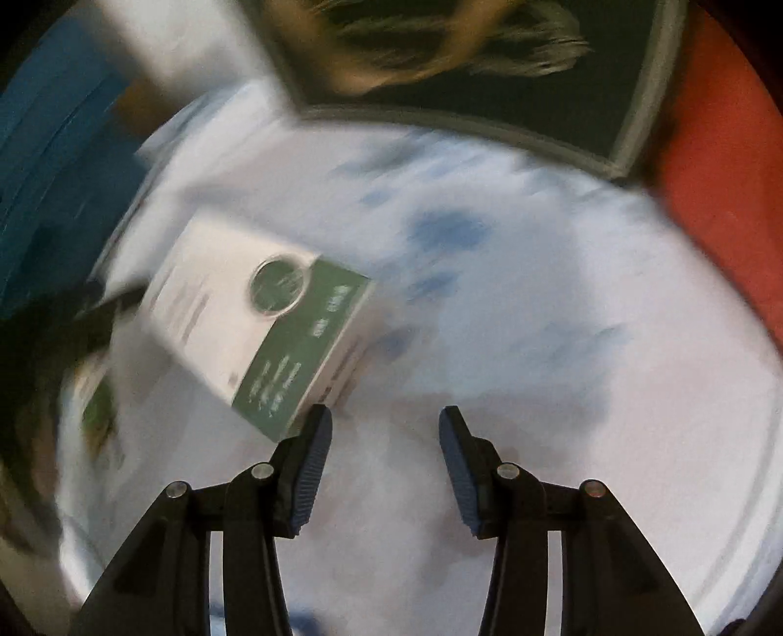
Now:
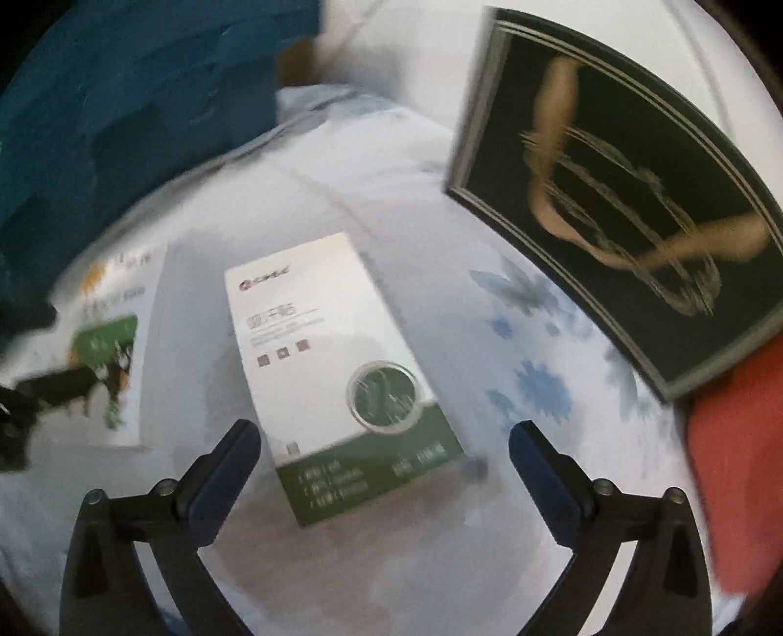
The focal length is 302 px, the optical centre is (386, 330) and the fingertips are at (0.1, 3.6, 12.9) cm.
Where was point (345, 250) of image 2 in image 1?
[206, 212]
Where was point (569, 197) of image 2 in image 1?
[377, 50]
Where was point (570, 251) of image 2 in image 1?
[409, 89]
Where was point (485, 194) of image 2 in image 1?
[322, 99]
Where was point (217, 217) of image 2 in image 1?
[130, 273]
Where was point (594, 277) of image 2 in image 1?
[453, 96]
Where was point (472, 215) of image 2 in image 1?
[328, 122]
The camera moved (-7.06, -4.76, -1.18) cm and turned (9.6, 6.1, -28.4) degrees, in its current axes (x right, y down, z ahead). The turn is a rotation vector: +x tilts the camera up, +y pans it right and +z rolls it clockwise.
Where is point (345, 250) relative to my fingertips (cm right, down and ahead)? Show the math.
Same point in image 1: (206, 212)
Lens distortion: too large to triangulate
Depth ≈ 15.5 cm
Right of the camera ≈ -2.1 cm
Down from the camera ≈ -4.3 cm
From the fingertips = (right, down, depth) − fingertips = (-2.1, -4.3, 15.5) − (0.1, 3.6, 12.9) = (-2.2, -7.9, 2.6) cm
Would closing now pinch that exact spot? no
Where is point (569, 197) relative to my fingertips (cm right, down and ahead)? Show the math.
Same point in image 1: (377, 50)
Lens distortion: too large to triangulate
Depth ≈ 15.4 cm
Right of the camera ≈ 11.8 cm
Down from the camera ≈ -8.5 cm
From the fingertips = (right, down, depth) − fingertips = (11.8, -8.5, 15.4) − (0.1, 3.6, 12.9) = (11.7, -12.1, 2.5) cm
Would closing now pinch that exact spot? no
